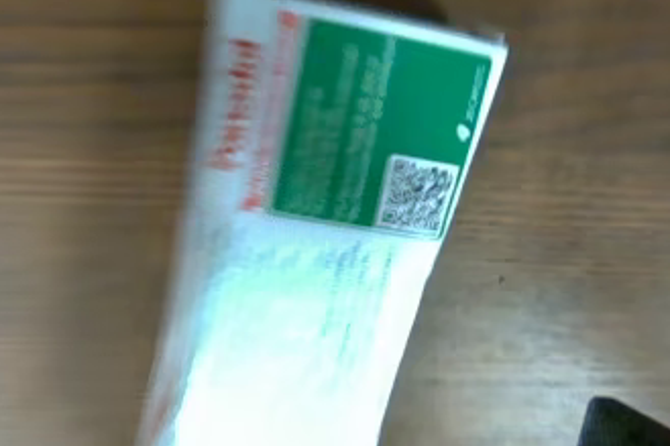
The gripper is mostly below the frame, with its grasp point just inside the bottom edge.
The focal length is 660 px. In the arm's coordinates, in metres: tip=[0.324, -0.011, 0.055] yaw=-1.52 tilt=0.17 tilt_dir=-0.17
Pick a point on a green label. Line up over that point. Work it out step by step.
Green label: at (389, 90)
Going straight down, the gripper lands at: (253, 334)
Error right in the picture: about 0.023 m
Error up in the picture: about 0.046 m
Picture right, in the arm's axes = (cos(yaw), sin(yaw)) = (cos(-1.52), sin(-1.52)) = (0.051, -0.999)
Picture up, in the arm's axes = (-sin(yaw), cos(yaw)) = (0.999, 0.051)
Move = error right * picture right + error up * picture up = 0.023 * (0.051, -0.999) + 0.046 * (0.999, 0.051) = (0.047, -0.021) m
Target = tip + move = (0.324, -0.011) + (0.047, -0.021) = (0.371, -0.032) m
Length of the move = sqrt(0.047^2 + (-0.021)^2) = 0.051 m
Lined up already (within 0.02 m)? 0.051 >= 0.02, so no
